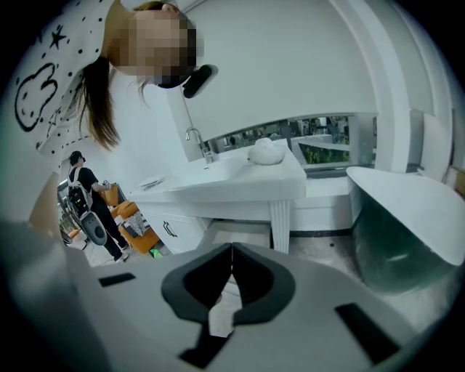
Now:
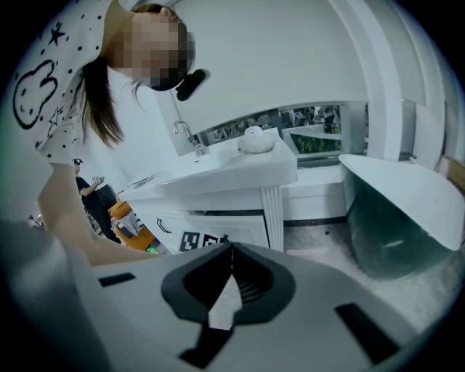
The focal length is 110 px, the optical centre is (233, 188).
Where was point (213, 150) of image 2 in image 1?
[223, 157]
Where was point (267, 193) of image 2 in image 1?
[276, 205]
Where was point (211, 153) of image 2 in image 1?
[220, 161]
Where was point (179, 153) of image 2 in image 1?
[188, 158]
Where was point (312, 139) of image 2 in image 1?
[320, 149]
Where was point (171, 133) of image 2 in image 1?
[182, 137]
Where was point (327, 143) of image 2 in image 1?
[335, 154]
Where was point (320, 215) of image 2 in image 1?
[325, 227]
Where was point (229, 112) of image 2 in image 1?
[239, 121]
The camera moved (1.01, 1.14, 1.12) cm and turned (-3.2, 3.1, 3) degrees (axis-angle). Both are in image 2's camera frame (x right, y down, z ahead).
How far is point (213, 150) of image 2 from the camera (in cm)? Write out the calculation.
Same point in image 1: (223, 157)
Lens distortion: small
Corrected for the turn = (223, 157) rotated by (3.2, -3.1, -3) degrees = (215, 151)
Shift in x = 215 − 213 = 2 px, too small to triangulate
Depth by eye ≈ 70.0 cm
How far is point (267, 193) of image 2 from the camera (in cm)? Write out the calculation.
Same point in image 1: (276, 205)
Lens distortion: small
Corrected for the turn = (276, 205) rotated by (3.2, -3.1, -3) degrees = (270, 196)
Shift in x = 270 − 267 = 3 px, too small to triangulate
Depth by eye ≈ 25.6 cm
